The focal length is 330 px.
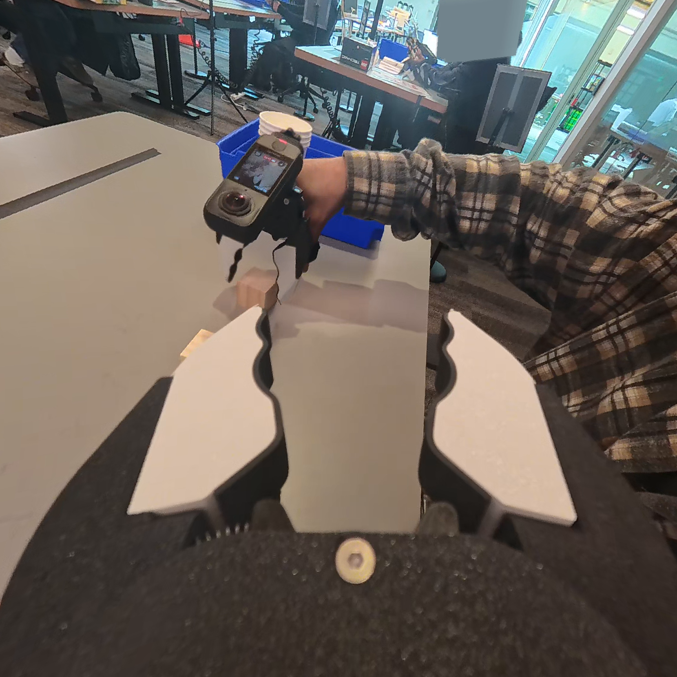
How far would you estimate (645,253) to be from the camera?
0.318 metres

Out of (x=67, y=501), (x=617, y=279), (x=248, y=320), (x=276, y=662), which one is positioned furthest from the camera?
(x=617, y=279)

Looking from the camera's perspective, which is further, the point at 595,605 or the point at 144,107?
the point at 144,107

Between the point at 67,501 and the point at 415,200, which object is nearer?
the point at 67,501

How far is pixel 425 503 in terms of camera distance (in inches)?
12.28

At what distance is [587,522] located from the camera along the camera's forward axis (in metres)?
0.056

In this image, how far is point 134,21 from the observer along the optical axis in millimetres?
2004

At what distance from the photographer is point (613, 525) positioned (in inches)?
2.18

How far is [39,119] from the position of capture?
215.9cm

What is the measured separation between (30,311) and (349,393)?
1.122 ft

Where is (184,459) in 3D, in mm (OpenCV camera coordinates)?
(-31, 25, 70)

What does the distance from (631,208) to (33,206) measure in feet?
2.473

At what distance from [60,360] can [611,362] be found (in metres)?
0.552

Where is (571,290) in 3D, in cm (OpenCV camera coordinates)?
(29.0, -6.1, 38.5)

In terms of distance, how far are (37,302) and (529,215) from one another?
0.571 metres

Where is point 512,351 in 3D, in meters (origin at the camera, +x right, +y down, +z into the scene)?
(0.944, 0.066, 1.699)

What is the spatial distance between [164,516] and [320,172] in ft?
1.221

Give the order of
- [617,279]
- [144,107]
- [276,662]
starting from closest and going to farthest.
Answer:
1. [276,662]
2. [617,279]
3. [144,107]

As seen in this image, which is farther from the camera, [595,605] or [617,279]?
[617,279]

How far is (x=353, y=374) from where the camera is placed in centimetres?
39.7

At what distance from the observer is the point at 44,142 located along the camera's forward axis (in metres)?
0.601

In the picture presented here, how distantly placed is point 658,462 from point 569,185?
0.308 metres

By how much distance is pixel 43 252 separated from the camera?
423mm
